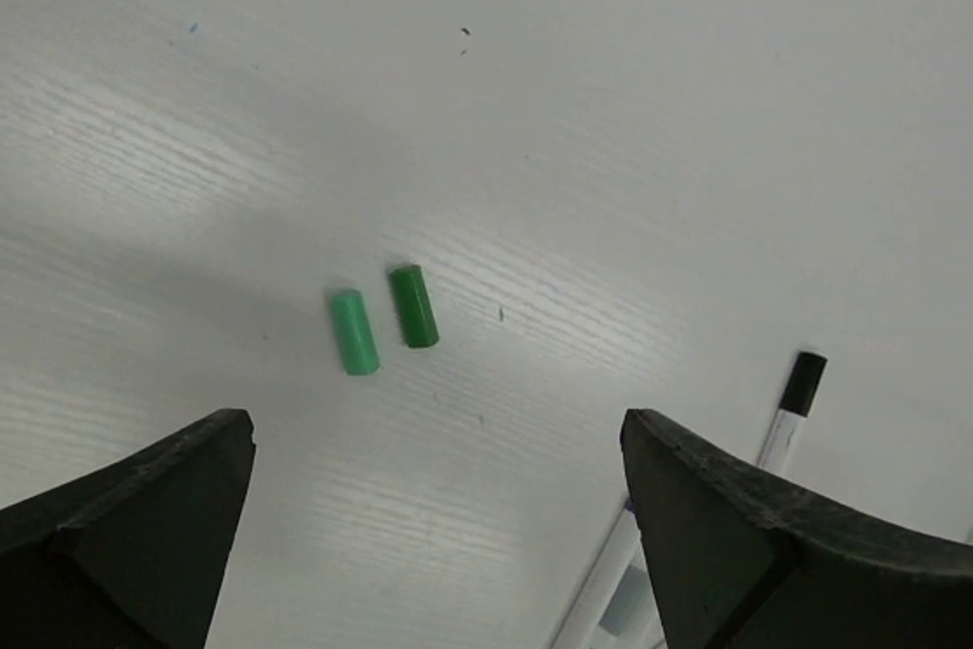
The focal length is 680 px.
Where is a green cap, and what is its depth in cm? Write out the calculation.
Pixel: (347, 303)
Endpoints: (342, 290), (364, 374)
Apparent size = √((364 − 342)² + (374 − 290)²) = 87 px
True size ≈ 3.2 cm
Depth = focal length × true size ÷ apparent size = 680 × 3.2 ÷ 87 = 25.0 cm
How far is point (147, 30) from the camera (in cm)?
21.8
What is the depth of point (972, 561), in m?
0.065
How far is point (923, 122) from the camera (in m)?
0.329
